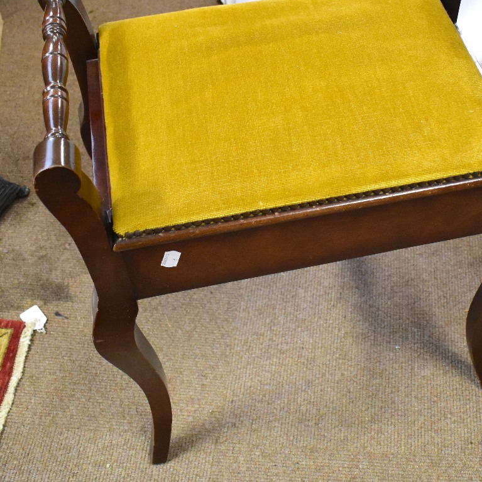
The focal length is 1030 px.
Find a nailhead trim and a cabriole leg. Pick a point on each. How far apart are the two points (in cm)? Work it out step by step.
Nailhead trim: at (323, 200), depth ≈ 119.6 cm
Cabriole leg: at (135, 366), depth ≈ 131.2 cm
Gap across the image ≈ 31.8 cm
Depth gap = 131.2 − 119.6 = 11.6 cm
Straight-line distance = √(gap across the image² + depth gap²) = √(31.8² + 11.6²) = 33.8 cm
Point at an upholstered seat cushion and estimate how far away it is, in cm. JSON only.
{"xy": [291, 104], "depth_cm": 125.9}
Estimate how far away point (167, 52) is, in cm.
133.2
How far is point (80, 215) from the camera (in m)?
1.115
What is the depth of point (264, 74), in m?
1.294
